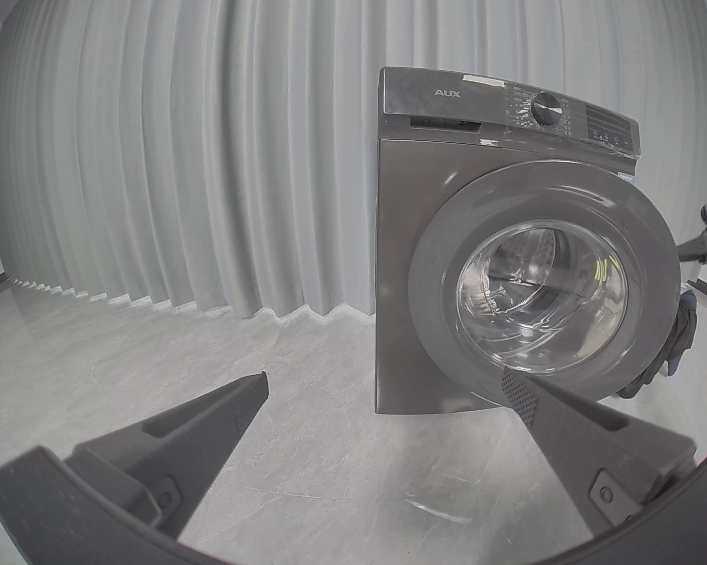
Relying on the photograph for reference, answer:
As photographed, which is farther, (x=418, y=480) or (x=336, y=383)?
(x=336, y=383)

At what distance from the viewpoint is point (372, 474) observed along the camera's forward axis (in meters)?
0.547

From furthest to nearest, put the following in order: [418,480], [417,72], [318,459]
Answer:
[318,459], [418,480], [417,72]

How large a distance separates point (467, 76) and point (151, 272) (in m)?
1.503

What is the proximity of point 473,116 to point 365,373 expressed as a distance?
0.802 m

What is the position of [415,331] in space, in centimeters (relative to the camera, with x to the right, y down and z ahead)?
(13.2, 10.9, 53.3)

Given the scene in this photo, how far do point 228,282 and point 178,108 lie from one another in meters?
0.766

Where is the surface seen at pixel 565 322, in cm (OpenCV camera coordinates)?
(52.6, 11.8, 50.4)

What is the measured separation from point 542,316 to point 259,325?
1064 millimetres

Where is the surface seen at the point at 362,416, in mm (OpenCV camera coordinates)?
(20, 396, 705)

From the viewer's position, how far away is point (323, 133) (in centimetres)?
82.1

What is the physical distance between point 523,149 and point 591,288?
396 millimetres

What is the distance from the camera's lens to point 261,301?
117.9 centimetres

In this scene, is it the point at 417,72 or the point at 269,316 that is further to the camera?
the point at 269,316

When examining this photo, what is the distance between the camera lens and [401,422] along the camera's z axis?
2.221 feet

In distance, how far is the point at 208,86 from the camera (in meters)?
0.694

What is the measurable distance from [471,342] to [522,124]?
1.474 feet

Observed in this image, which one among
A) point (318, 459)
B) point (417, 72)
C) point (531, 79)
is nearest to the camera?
point (417, 72)

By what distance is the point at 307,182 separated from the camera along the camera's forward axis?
2.924 feet

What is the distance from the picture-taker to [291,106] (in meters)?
0.774

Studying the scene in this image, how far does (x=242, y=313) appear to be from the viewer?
3.706ft

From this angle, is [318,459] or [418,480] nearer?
[418,480]

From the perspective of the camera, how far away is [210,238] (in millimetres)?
1044
